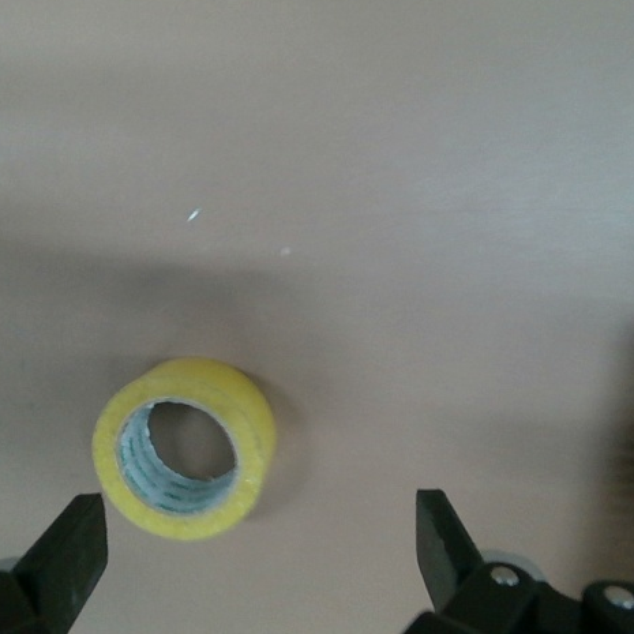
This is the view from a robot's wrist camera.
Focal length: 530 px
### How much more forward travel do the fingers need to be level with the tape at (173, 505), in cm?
15.0 cm.

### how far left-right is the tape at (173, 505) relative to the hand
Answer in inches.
2.5 in to the left.

